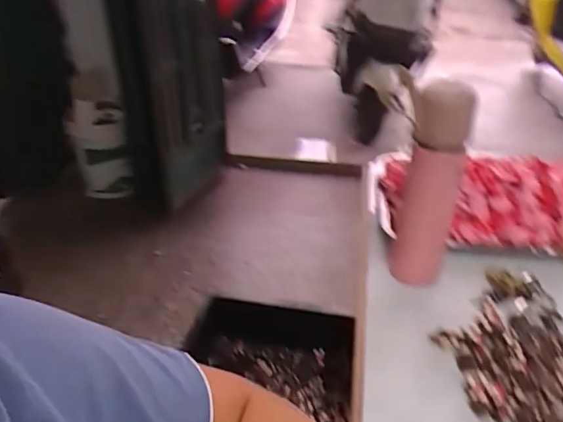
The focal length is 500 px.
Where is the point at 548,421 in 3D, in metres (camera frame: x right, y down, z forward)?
(0.253, 0.199, 0.464)

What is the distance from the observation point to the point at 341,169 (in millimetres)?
2324

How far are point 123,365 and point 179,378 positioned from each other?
0.053m

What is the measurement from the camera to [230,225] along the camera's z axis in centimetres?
200.3

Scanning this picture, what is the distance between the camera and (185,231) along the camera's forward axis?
1968 mm

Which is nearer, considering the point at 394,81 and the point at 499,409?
the point at 499,409

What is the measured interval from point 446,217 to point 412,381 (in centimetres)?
23.8

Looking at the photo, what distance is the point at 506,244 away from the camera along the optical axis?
2.234 feet

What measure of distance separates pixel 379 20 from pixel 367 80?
1.205 feet

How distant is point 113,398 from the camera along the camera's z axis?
11.96 inches

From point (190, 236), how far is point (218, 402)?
1.542 m

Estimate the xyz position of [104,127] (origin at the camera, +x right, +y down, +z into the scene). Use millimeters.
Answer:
(-725, -345, 2085)

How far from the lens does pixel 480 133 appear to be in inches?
97.86

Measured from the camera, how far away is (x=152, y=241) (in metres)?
1.913

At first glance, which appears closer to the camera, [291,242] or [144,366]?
[144,366]

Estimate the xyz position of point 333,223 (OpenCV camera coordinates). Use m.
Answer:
(0.213, 0.053, 2.053)

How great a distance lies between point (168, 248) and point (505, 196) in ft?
4.562

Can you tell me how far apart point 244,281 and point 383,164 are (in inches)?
43.67

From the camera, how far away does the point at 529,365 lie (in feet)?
1.689

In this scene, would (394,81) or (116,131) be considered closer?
(116,131)

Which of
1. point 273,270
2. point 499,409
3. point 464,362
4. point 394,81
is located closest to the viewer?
point 499,409

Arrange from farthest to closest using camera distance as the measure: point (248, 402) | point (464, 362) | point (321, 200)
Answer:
point (321, 200) → point (464, 362) → point (248, 402)

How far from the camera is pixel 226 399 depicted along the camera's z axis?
1.317 feet
